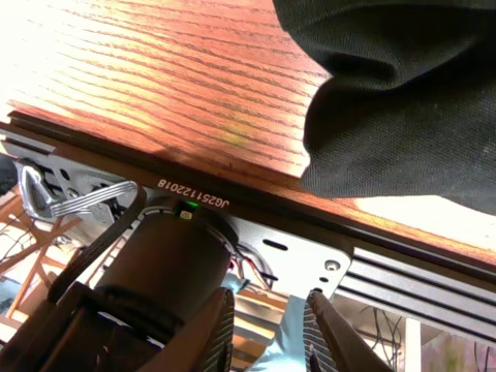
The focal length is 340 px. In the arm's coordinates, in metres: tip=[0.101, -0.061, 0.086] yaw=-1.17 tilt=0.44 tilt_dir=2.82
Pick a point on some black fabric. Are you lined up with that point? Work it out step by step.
Black fabric: pixel (454, 110)
Where the gripper would land: (313, 171)
Error right in the picture ≈ 0.042 m
Error up in the picture ≈ 0.031 m
Picture right, in the arm's axes = (cos(yaw), sin(yaw)) = (cos(-1.17), sin(-1.17)) = (0.390, -0.921)
Picture up, in the arm's axes = (-sin(yaw), cos(yaw)) = (0.921, 0.390)
Move = error right × picture right + error up × picture up = 0.042 × (0.390, -0.921) + 0.031 × (0.921, 0.390) = (0.045, -0.027) m
Goal = tip + move = (0.101, -0.061) + (0.045, -0.027) = (0.146, -0.088) m
Distance to move = √(0.045² + (-0.027)²) = 0.052 m
Lined up (within 0.02 m)? 0.052 ≥ 0.02, so no
